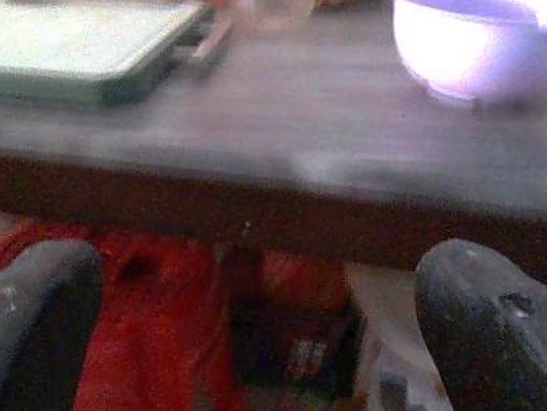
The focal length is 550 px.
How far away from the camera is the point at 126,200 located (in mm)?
326

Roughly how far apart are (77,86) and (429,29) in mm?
224

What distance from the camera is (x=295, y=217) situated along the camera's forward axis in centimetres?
31.4

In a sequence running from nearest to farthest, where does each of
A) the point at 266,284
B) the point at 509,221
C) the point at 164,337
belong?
the point at 509,221, the point at 164,337, the point at 266,284

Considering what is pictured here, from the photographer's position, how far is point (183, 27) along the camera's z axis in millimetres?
518

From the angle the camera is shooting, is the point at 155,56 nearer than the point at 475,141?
No

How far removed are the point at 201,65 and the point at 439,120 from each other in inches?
7.54

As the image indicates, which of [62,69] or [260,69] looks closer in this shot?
[62,69]

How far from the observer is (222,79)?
1.470 ft

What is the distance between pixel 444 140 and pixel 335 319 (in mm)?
585

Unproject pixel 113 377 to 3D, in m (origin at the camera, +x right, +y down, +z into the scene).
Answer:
(-0.156, 0.167, 0.516)

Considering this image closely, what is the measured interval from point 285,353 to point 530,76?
706mm

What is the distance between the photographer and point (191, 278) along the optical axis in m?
0.619

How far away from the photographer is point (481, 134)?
372 mm

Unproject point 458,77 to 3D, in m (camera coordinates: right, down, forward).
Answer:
(0.114, -0.079, 0.359)

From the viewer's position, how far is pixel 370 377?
32.24 inches

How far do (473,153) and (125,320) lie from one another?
14.33 inches

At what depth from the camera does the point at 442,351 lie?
0.093 m

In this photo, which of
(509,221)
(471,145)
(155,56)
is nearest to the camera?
(509,221)

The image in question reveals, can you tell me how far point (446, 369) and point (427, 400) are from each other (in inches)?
28.08

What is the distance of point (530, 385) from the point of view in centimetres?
6.8

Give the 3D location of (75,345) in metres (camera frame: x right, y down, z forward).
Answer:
(-0.031, 0.022, 0.082)

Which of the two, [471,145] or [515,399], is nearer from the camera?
[515,399]
